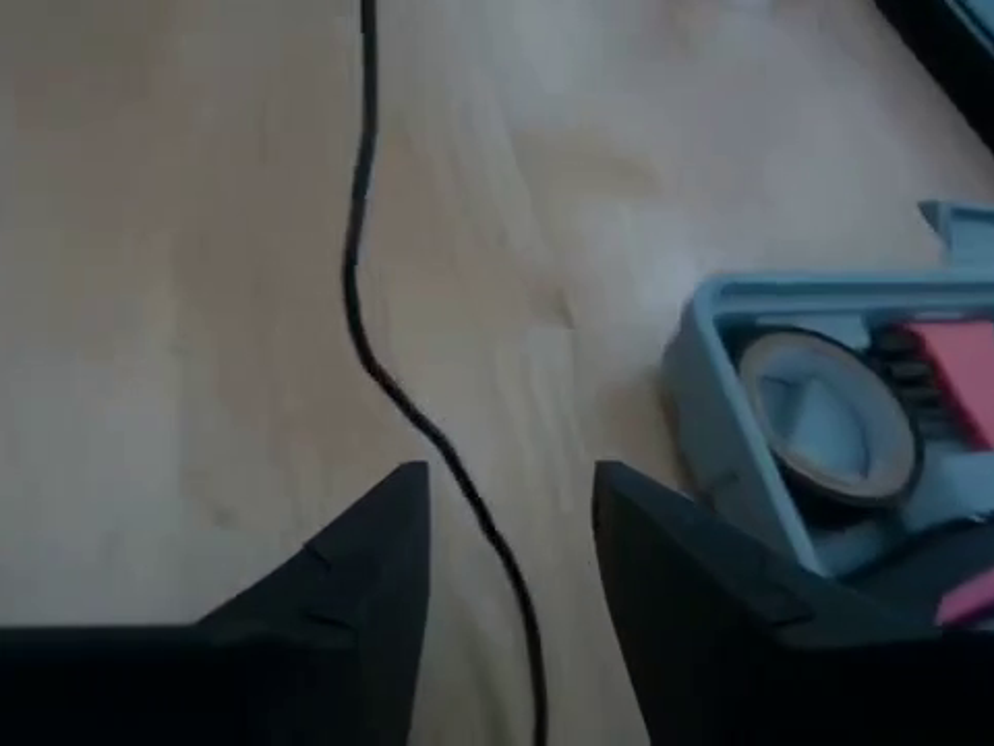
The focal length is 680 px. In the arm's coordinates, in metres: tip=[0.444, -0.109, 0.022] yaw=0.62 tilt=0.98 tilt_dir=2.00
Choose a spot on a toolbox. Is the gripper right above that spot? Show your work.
Toolbox: pixel (901, 456)
Going straight down, the gripper lands at: (477, 536)
Error right in the picture ~ 0.085 m
Error up in the picture ~ 0.018 m
Picture right, in the arm's axes = (cos(yaw), sin(yaw)) = (cos(0.62), sin(0.62)) = (0.814, 0.581)
Picture up, in the arm's axes = (-sin(yaw), cos(yaw)) = (-0.581, 0.814)
Move = error right * picture right + error up * picture up = 0.085 * (0.814, 0.581) + 0.018 * (-0.581, 0.814) = (0.059, 0.064) m
New position = tip + move = (0.444, -0.109) + (0.059, 0.064) = (0.503, -0.045) m
Distance to move = sqrt(0.059**2 + 0.064**2) = 0.087 m
Lined up (within 0.02 m)? 0.087 >= 0.02, so no
